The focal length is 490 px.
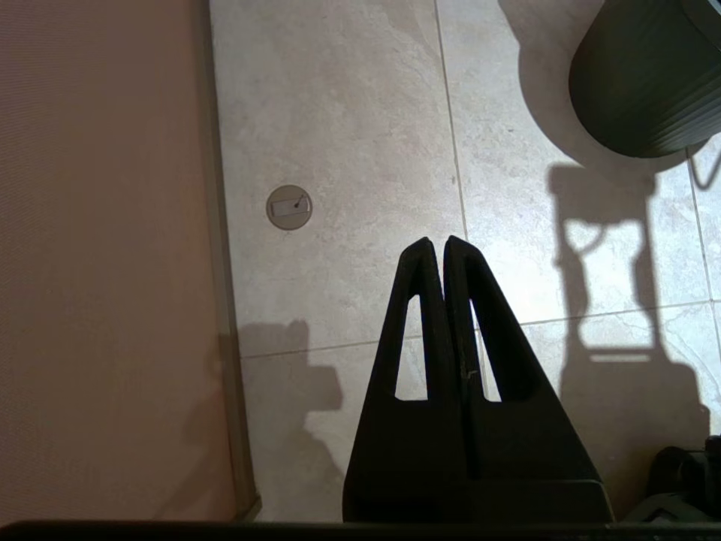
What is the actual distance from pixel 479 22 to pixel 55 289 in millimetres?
593

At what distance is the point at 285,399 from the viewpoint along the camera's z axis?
2.005 ft

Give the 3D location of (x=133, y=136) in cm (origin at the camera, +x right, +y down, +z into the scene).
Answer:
(-19.3, -11.3, 42.3)

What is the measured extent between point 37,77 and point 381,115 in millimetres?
405

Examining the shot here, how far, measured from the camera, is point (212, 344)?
1.781 ft

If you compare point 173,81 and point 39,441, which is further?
point 173,81

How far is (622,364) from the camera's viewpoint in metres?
0.593

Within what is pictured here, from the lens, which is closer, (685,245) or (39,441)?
(39,441)

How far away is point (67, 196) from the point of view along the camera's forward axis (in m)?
0.330

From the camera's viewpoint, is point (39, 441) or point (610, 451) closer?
point (39, 441)

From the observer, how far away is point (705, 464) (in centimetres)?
40.1

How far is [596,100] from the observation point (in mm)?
562

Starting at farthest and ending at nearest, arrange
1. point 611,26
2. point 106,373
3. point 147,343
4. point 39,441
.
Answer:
point 611,26 → point 147,343 → point 106,373 → point 39,441

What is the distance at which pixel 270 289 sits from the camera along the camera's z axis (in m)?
0.624

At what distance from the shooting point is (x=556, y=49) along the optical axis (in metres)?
0.638

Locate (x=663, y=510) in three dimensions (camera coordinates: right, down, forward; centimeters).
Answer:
(26.0, 20.8, 39.8)

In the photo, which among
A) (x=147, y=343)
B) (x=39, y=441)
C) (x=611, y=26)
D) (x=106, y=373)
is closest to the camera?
(x=39, y=441)

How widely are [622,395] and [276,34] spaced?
2.134 ft

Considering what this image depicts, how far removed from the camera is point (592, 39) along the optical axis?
1.780ft

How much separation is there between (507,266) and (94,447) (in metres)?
0.476

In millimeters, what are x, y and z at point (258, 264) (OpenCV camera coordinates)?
(-132, -8, 627)

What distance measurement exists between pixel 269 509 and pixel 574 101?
2.130ft

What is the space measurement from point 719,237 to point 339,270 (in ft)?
1.633
